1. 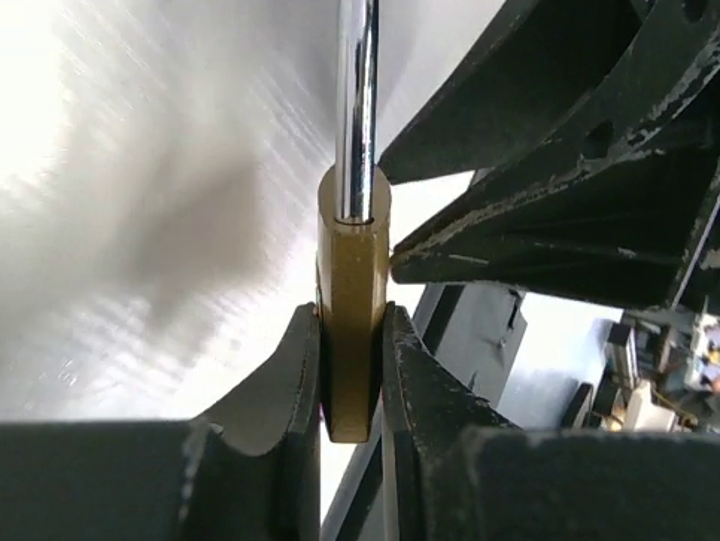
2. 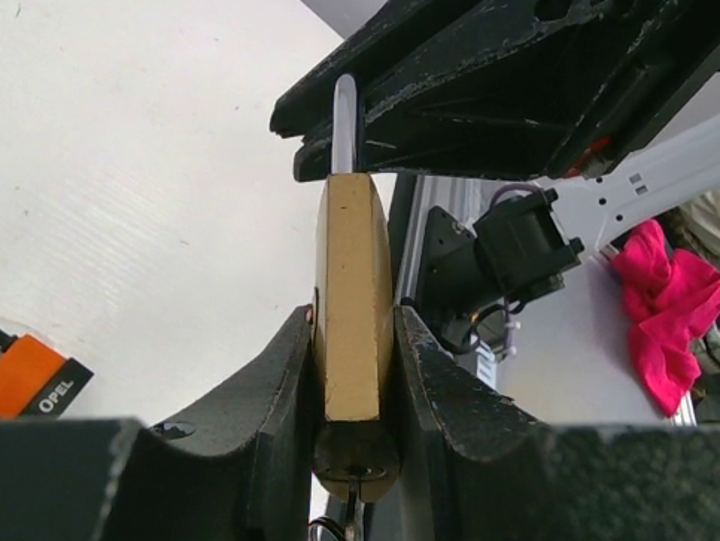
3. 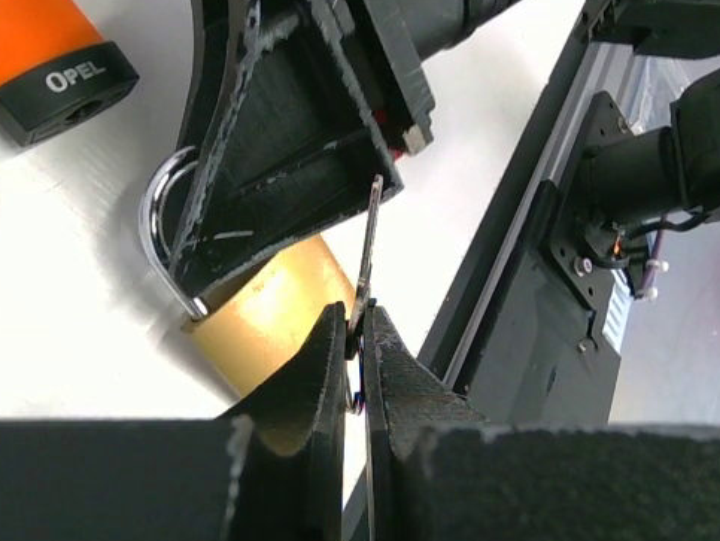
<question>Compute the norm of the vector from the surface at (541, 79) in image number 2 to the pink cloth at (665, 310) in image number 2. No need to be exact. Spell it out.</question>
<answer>Eighty centimetres.</answer>
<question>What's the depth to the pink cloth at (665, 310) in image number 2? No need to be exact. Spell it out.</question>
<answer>Eighty-five centimetres.</answer>
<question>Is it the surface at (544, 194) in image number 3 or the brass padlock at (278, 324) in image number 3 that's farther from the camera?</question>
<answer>The surface at (544, 194) in image number 3.</answer>
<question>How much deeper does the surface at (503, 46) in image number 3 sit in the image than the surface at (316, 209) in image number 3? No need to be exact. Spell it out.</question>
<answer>Twenty-two centimetres.</answer>
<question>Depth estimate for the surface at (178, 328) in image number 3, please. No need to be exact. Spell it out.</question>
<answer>Twenty-two centimetres.</answer>
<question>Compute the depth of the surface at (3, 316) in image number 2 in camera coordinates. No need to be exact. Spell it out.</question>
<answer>Thirty-two centimetres.</answer>
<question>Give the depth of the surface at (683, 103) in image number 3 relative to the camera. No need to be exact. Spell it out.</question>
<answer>Thirty-eight centimetres.</answer>
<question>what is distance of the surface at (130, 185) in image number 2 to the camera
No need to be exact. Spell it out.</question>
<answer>Forty-one centimetres.</answer>
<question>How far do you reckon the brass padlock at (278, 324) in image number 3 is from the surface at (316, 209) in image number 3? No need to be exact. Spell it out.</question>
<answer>Five centimetres.</answer>
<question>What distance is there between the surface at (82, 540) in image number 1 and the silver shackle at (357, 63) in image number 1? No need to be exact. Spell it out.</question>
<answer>Nine centimetres.</answer>
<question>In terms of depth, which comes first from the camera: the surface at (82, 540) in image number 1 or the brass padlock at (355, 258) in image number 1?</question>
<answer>The surface at (82, 540) in image number 1.</answer>
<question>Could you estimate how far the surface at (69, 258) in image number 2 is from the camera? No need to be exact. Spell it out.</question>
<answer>Thirty-six centimetres.</answer>
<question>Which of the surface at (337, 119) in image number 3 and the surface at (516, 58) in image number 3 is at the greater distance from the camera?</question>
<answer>The surface at (516, 58) in image number 3.</answer>
